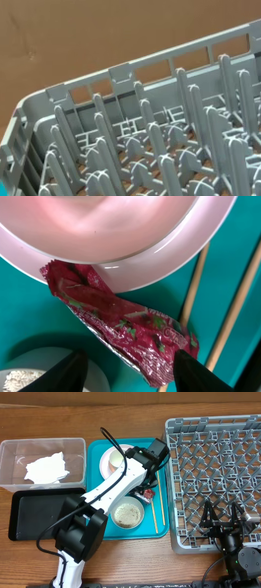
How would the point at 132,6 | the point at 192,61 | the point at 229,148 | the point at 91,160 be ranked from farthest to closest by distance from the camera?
1. the point at 132,6
2. the point at 192,61
3. the point at 91,160
4. the point at 229,148

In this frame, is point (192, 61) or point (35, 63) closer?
point (192, 61)

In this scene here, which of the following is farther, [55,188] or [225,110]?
[225,110]

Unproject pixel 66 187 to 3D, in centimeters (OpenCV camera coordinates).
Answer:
(-6.7, 9.4, 32.7)

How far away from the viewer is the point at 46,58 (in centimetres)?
57.8

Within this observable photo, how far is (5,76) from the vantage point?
1.915 ft

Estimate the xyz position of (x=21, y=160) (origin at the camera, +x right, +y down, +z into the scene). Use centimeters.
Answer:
(-12.9, 7.4, 36.1)

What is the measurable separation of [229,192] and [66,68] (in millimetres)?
368

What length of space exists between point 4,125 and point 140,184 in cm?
38.1

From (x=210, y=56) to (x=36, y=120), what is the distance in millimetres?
249

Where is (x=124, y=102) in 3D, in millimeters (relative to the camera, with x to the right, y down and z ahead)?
(-10, 7, 455)

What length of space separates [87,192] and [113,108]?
13.8cm

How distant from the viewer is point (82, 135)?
456mm

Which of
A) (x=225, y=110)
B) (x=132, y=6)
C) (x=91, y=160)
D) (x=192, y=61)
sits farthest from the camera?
(x=132, y=6)

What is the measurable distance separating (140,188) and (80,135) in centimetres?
13.3

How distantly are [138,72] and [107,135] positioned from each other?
182 millimetres

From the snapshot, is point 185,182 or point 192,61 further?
point 192,61

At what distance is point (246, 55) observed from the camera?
432 millimetres

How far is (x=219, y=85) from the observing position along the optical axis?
0.455 meters

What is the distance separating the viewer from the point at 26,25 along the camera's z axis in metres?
0.549

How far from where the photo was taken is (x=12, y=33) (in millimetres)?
552

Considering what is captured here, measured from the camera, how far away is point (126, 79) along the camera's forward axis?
17.80 inches

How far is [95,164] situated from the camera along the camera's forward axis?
0.398 m
